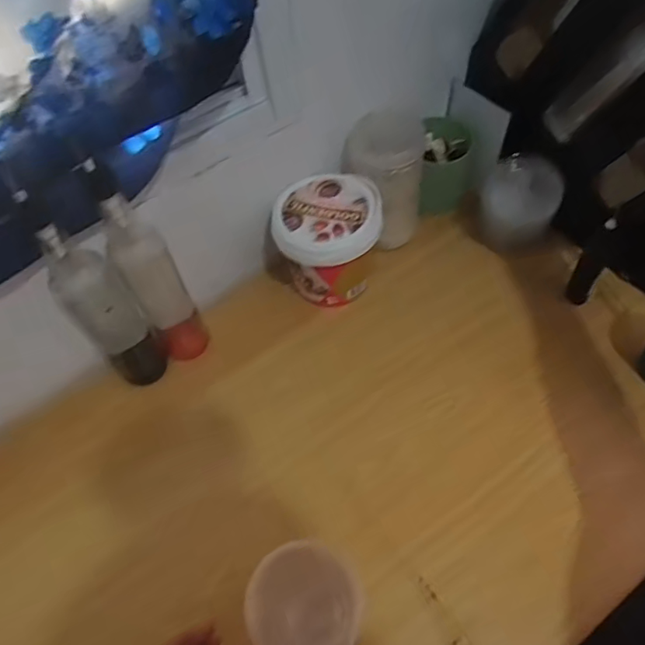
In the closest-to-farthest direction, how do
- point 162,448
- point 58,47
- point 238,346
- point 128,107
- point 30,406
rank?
point 58,47 → point 128,107 → point 30,406 → point 162,448 → point 238,346

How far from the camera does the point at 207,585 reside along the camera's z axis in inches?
23.61

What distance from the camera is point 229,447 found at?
0.675 meters

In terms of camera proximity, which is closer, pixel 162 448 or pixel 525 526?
pixel 525 526

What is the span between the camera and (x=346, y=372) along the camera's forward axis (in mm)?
707

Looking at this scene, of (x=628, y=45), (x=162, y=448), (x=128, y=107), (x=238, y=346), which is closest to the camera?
(x=128, y=107)

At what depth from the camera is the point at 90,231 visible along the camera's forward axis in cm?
53.1

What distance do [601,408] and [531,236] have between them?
233 mm

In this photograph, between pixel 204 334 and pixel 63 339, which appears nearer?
pixel 63 339

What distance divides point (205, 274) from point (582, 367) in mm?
500

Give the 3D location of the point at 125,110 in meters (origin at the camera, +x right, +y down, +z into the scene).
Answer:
(-0.176, -0.189, 0.473)

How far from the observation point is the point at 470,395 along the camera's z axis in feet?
2.123

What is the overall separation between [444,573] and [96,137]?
0.528m

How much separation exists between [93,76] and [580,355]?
0.589 metres

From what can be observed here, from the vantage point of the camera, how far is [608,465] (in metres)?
0.565

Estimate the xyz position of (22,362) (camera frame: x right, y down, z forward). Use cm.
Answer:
(-33.1, 4.4, 58.5)

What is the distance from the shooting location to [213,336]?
0.720 meters

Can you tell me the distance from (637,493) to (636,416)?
0.083 metres

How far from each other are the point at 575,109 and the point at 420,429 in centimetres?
42.0

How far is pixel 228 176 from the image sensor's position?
71.3cm

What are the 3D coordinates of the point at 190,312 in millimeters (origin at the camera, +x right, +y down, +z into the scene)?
(-161, -13, 644)

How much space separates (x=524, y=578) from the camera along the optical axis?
0.519 m

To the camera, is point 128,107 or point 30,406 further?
point 30,406
